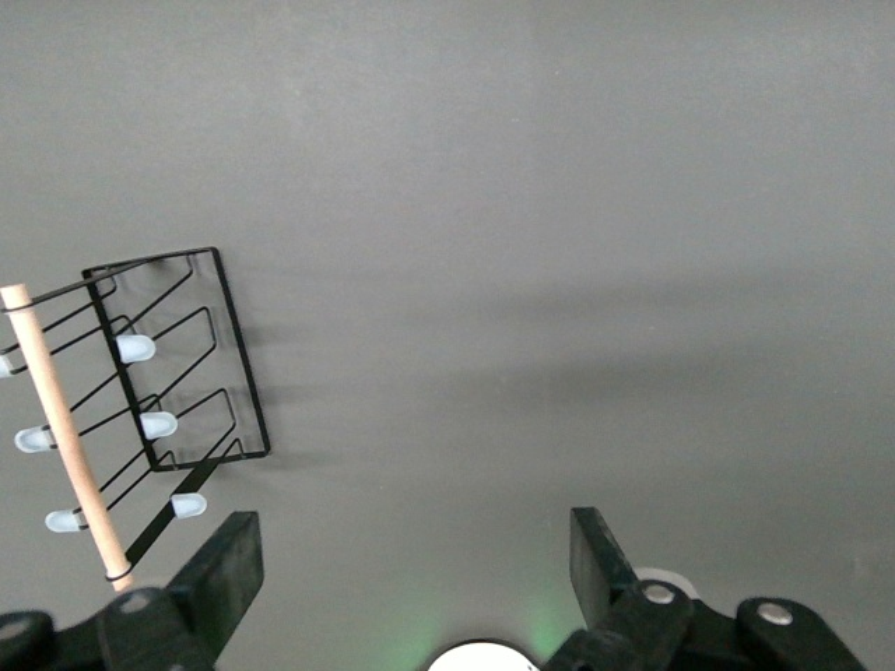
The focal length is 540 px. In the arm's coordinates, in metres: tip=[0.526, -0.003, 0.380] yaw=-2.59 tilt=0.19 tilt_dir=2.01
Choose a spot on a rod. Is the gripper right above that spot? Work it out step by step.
Rod: pixel (17, 299)
Where the gripper would land: (449, 296)
Error right in the image ≈ -0.279 m
Error up in the image ≈ 0.039 m
Image right, in the arm's axes = (cos(yaw), sin(yaw)) = (cos(-2.59), sin(-2.59)) = (-0.852, -0.524)
Image up, in the arm's axes = (-sin(yaw), cos(yaw)) = (0.524, -0.852)
Move = error right · image right + error up · image up = -0.279 · (-0.852, -0.524) + 0.039 · (0.524, -0.852) = (0.258, 0.113) m
Target = tip + move = (0.526, -0.003) + (0.258, 0.113) = (0.784, 0.110) m
Distance to move = √(0.258² + 0.113²) = 0.282 m
Lined up (within 0.02 m)? 0.282 ≥ 0.02, so no
